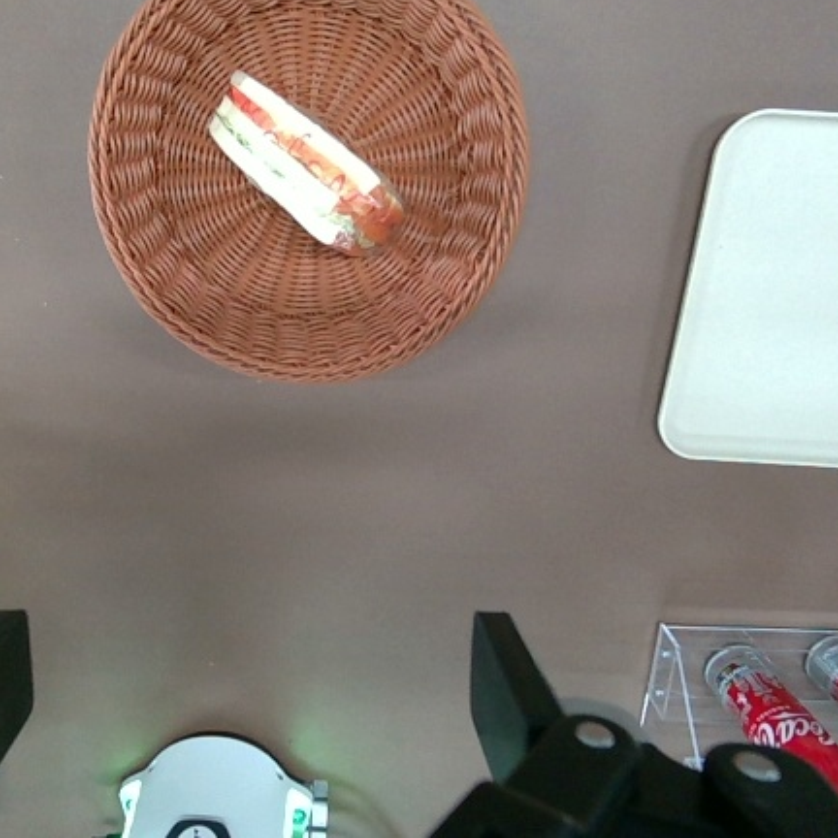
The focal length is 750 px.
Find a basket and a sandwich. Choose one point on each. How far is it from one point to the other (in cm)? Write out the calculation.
Basket: pixel (175, 278), depth ≈ 55.2 cm
Sandwich: pixel (305, 165), depth ≈ 45.4 cm
Gap in the image plane ≈ 11.1 cm
Depth gap = 55.2 - 45.4 = 9.8 cm
Distance = √(gap in the image plane² + depth gap²) = √(11.1² + 9.8²) = 14.8 cm
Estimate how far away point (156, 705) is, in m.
0.709
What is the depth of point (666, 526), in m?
0.629
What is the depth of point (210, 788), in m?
0.658
